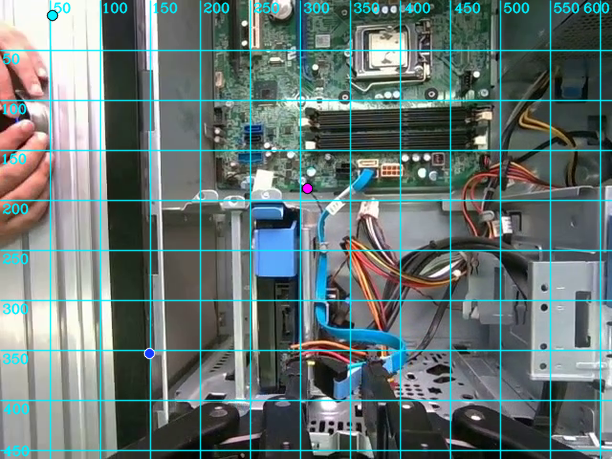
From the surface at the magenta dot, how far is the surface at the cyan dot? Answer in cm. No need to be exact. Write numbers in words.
Thirty-two centimetres.
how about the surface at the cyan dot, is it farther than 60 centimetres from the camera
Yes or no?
No.
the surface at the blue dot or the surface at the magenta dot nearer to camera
The surface at the blue dot.
